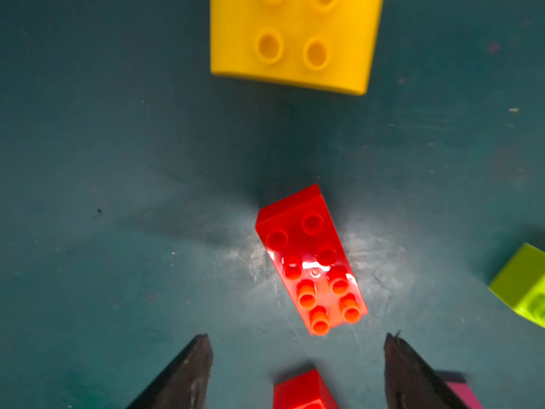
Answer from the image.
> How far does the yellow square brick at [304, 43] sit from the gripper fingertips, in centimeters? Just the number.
10.3
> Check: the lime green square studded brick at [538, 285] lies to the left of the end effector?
Nope.
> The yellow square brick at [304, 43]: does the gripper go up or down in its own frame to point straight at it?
up
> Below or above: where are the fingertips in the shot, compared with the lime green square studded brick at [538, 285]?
Below.
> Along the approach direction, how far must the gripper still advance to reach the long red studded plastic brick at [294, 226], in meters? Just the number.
0.028
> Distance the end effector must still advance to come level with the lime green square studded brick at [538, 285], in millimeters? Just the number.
33
